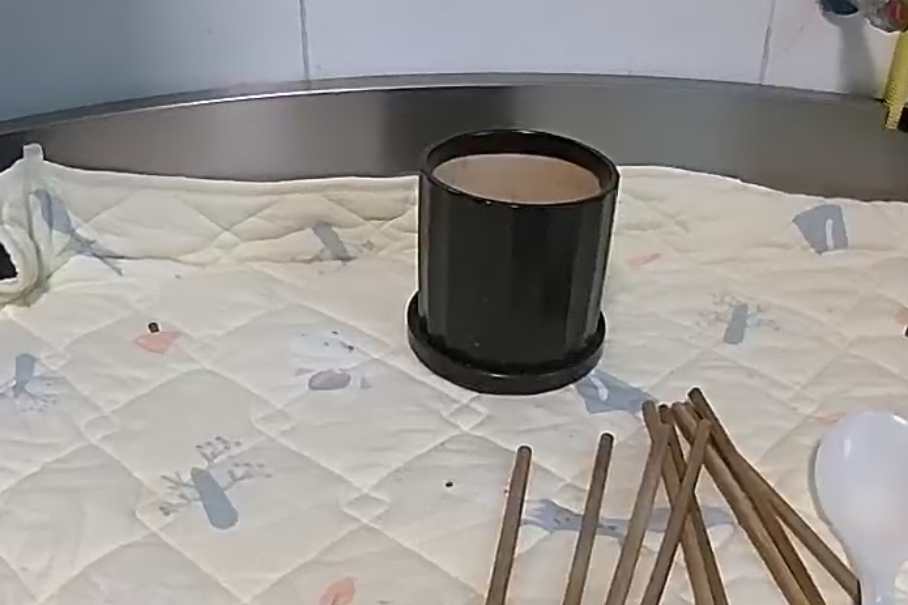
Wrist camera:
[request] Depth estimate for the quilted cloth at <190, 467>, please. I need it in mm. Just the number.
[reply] 385
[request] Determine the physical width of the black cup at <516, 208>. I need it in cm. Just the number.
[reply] 9.6
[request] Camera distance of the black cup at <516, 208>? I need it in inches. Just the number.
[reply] 14.2
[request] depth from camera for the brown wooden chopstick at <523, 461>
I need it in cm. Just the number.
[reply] 38.4
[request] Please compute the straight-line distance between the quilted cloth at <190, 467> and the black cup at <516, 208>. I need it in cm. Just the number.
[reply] 20.0
